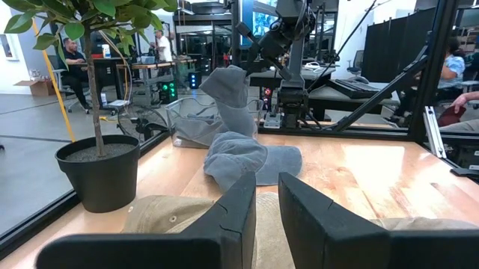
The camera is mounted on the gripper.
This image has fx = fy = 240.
the depth at the hat at (236, 157), in inches? Format: JSON
=> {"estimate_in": 18.2}
How far do the fingertips need to slide left or right to match up with the hat at (236, 157), in inches? Format: JSON Positive means right.
=> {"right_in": -0.8}
